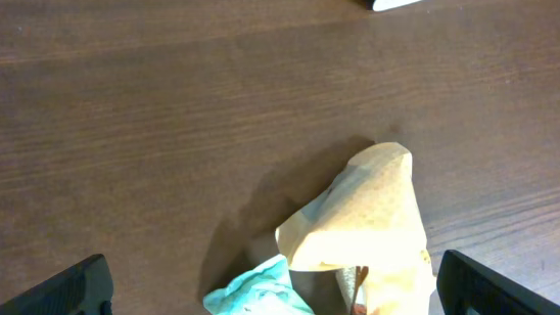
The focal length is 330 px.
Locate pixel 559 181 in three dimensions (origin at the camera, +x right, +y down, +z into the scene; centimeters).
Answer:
(34.4, 3.0, 40.8)

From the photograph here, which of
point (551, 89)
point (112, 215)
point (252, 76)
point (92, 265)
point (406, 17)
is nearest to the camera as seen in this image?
point (92, 265)

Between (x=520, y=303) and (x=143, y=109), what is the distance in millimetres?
294

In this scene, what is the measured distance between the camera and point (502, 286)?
7.4 centimetres

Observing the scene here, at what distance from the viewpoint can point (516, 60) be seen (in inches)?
16.23

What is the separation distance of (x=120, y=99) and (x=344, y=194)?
21.5 centimetres

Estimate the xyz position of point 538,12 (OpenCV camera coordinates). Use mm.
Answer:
(337, -189, 430)

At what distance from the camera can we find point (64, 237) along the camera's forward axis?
26.9cm

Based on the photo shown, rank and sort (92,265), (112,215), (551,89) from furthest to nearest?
(551,89) → (112,215) → (92,265)

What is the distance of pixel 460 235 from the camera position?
36.4cm

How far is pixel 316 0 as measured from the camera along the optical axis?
351 mm

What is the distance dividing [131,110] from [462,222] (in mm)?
360

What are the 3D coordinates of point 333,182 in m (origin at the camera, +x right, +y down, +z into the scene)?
(0.053, 0.025, 0.329)

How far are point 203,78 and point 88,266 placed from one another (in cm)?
25.1

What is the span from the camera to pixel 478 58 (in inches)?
15.63

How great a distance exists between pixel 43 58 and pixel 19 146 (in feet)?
0.254

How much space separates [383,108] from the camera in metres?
0.357

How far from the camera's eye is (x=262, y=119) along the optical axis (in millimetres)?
322

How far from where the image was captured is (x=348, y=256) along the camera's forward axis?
274mm

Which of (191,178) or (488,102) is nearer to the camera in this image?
(191,178)

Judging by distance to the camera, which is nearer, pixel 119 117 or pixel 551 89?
pixel 119 117

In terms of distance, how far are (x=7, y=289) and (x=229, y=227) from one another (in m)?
0.178
